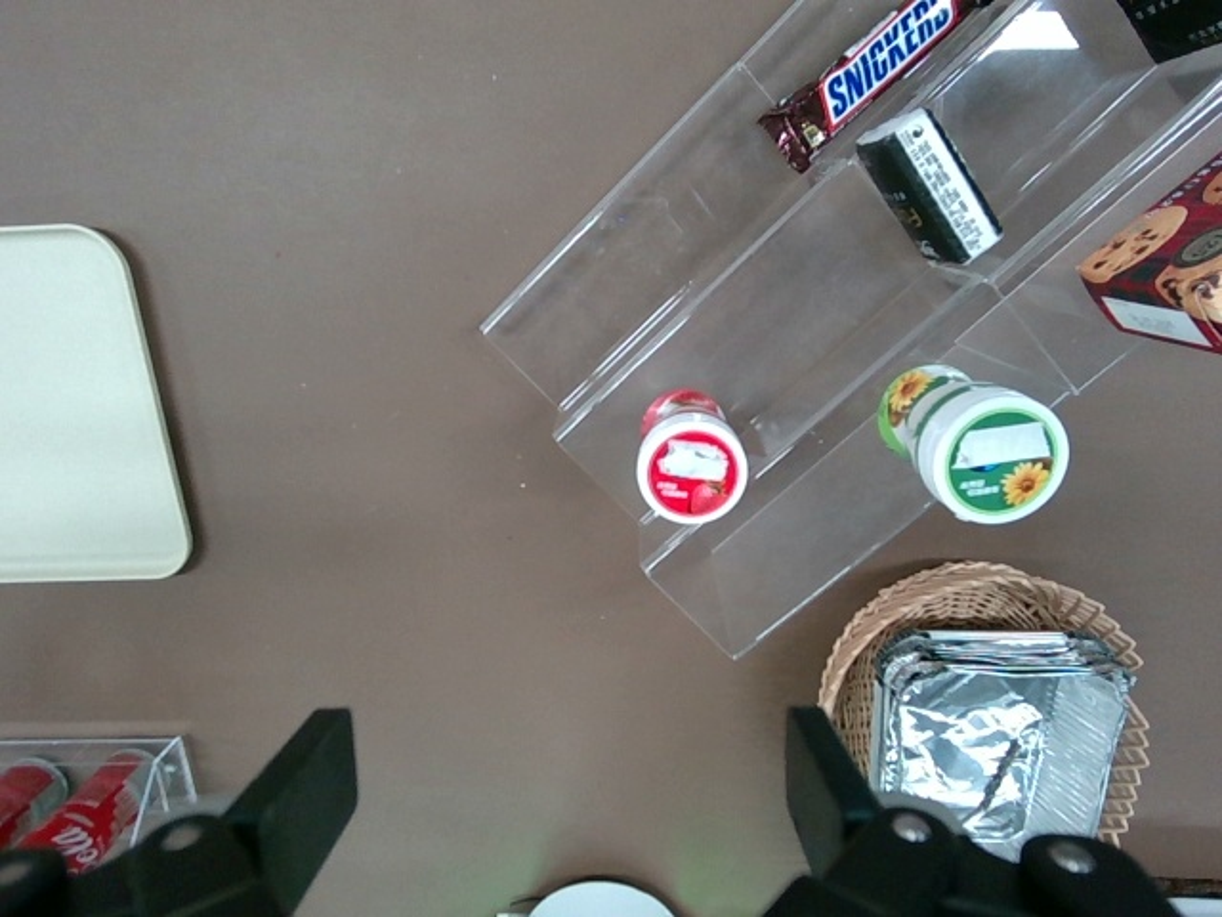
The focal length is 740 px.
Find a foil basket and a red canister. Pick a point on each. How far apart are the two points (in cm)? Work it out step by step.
Foil basket: at (984, 717), depth ≈ 53.6 cm
Red canister: at (688, 461), depth ≈ 36.2 cm
Difference across the image ≈ 30.0 cm
Depth difference = 53.6 - 36.2 = 17.4 cm
Straight-line distance = √(difference across the image² + depth difference²) = √(30.0² + 17.4²) = 34.7 cm
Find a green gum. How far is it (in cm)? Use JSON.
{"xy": [984, 449], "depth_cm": 29.2}
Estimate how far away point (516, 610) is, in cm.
58.4
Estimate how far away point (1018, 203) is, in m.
0.394
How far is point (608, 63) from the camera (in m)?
0.466
